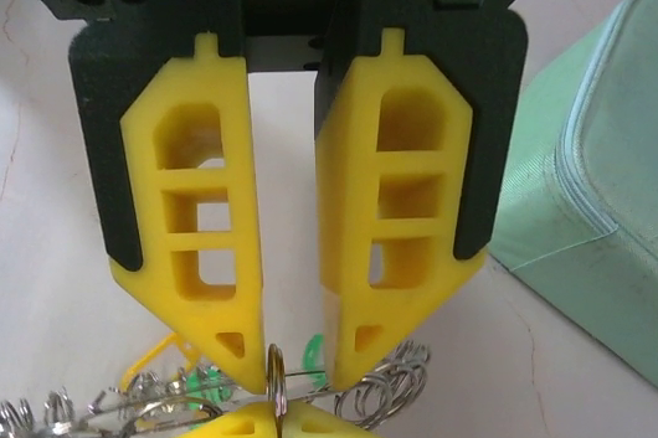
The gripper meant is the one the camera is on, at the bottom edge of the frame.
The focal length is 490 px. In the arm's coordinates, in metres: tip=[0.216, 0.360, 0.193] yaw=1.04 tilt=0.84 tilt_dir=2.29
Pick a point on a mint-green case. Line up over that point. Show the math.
Mint-green case: at (582, 233)
Going straight down, the gripper lands at: (162, 417)
Offset right in the image ≈ 0.230 m
Offset up in the image ≈ 0.106 m
Image right, in the arm's axes = (cos(yaw), sin(yaw)) = (cos(1.04), sin(1.04)) = (0.506, 0.862)
Image up, in the arm's axes = (-sin(yaw), cos(yaw)) = (-0.862, 0.506)
Move = offset right · image right + offset up · image up = 0.230 · (0.506, 0.862) + 0.106 · (-0.862, 0.506) = (0.025, 0.252) m
Goal = tip + move = (0.216, 0.360) + (0.025, 0.252) = (0.241, 0.612) m
Length of the move = √(0.025² + 0.252²) = 0.253 m
Lined up already (within 0.02 m)? 0.253 ≥ 0.02, so no
